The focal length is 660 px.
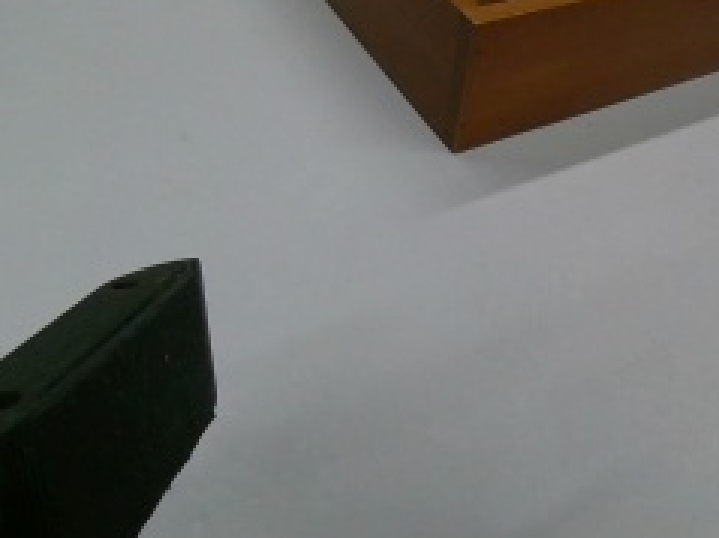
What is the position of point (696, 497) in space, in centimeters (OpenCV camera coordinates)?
(8.3, 5.7, 14.9)

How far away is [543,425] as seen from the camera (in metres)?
0.162

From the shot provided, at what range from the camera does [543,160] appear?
0.732 ft

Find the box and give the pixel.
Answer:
[666,43]

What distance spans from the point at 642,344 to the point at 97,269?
15.4cm

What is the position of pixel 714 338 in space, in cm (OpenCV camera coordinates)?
(10.4, 2.0, 17.8)

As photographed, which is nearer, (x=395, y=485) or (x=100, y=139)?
(x=395, y=485)

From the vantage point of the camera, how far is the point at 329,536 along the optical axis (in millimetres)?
146

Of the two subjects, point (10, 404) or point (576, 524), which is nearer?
point (10, 404)

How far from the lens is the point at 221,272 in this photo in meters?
0.192

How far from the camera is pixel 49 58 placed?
0.250 meters

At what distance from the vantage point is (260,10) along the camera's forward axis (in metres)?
0.274

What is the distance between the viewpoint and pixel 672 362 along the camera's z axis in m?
0.173

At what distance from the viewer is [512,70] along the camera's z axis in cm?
20.5

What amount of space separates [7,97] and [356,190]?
12.0 centimetres

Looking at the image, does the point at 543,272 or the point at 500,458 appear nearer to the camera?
the point at 500,458

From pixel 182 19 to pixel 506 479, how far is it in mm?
214
